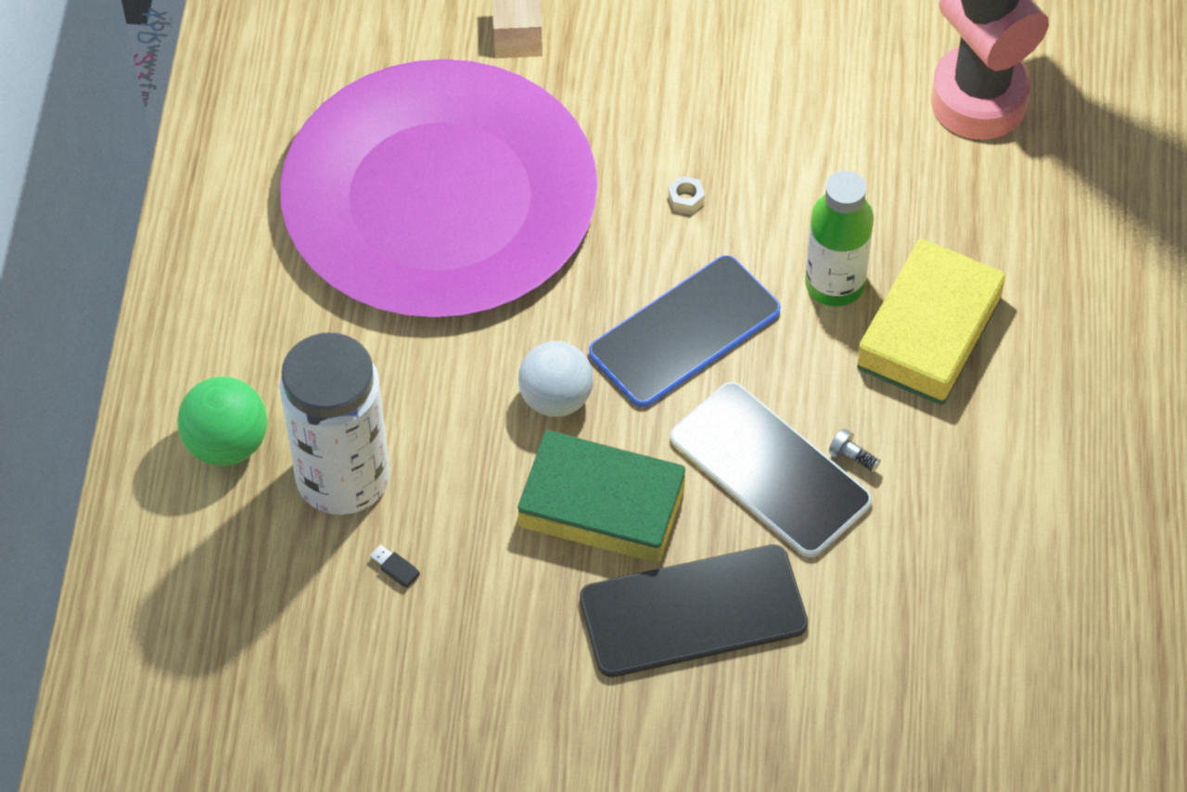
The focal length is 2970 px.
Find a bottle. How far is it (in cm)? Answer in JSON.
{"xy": [839, 241], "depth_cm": 222.7}
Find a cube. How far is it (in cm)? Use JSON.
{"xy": [517, 29], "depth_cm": 240.0}
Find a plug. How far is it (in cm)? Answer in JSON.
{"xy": [395, 567], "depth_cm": 217.3}
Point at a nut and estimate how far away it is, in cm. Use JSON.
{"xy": [688, 187], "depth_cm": 235.4}
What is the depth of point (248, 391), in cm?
219.6
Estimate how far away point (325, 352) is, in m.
2.100
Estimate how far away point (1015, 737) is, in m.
2.107
